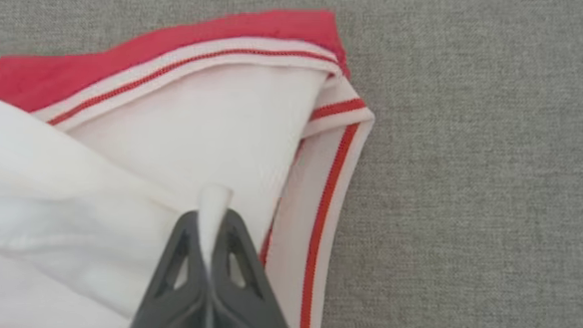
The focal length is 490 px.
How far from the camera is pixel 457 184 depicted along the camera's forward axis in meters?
0.179

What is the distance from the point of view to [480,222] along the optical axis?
0.176m

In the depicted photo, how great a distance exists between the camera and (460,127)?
0.607ft

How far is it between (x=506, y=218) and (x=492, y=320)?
0.114 ft

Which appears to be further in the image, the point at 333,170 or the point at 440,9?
the point at 440,9

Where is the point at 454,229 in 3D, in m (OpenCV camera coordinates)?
(0.055, 0.023, 0.175)

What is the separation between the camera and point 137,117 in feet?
0.556

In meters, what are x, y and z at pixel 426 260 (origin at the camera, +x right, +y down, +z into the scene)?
(0.046, 0.033, 0.173)

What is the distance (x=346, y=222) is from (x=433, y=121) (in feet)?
0.158

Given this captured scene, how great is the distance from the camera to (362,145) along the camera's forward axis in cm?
18.2

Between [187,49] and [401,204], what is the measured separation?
0.092m

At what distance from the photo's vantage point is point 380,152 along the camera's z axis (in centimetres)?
18.2

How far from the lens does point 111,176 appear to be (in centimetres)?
15.4

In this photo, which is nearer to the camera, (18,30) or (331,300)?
(331,300)

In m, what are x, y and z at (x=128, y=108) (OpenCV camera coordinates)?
(-0.058, -0.020, 0.170)

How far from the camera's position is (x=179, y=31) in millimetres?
175

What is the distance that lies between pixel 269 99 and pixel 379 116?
44 millimetres

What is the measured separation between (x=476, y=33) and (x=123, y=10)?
0.137 m

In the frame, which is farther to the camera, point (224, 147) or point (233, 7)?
point (233, 7)

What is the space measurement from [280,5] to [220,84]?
5.0 cm

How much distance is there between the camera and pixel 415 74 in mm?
191
